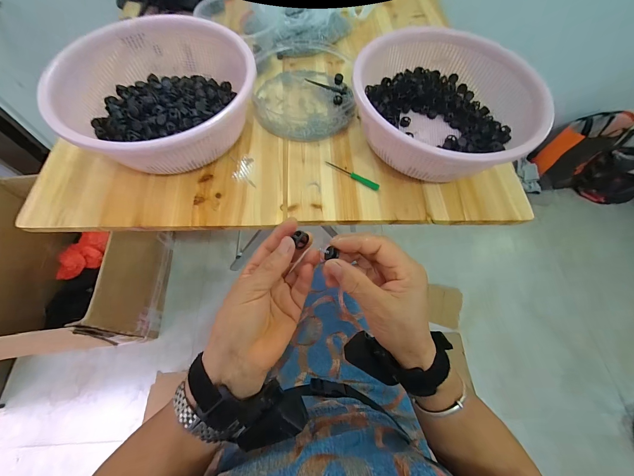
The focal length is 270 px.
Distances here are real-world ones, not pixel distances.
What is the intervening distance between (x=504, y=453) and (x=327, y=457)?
0.180 metres

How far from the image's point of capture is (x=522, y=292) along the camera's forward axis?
124.9 cm

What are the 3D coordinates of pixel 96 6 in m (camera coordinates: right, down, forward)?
(-0.807, -0.845, 0.974)

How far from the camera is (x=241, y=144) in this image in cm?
45.8

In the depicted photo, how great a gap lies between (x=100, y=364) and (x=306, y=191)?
3.680 ft

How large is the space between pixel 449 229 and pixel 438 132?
37.78 inches

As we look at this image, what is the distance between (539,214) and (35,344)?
2.156 m

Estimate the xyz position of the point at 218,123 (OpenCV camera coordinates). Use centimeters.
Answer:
(-12.9, -14.9, 34.7)

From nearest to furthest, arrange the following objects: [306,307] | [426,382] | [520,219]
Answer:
[426,382]
[520,219]
[306,307]

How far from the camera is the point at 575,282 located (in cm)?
127.1

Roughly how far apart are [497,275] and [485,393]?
525 millimetres

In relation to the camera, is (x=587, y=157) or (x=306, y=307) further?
(x=587, y=157)

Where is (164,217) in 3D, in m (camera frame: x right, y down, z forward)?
(-0.225, -0.030, 0.392)

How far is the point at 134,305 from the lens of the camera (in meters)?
0.858

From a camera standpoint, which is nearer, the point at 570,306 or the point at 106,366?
the point at 106,366

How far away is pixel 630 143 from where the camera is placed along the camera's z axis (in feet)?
4.382

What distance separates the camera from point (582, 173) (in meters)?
1.434

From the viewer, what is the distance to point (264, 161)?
44.1 cm

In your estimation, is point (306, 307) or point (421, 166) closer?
point (421, 166)

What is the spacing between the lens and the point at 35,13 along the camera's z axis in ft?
3.006

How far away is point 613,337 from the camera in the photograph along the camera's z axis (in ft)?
3.767

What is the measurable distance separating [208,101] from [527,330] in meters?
1.548

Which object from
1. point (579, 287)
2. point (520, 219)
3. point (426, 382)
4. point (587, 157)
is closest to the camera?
point (426, 382)
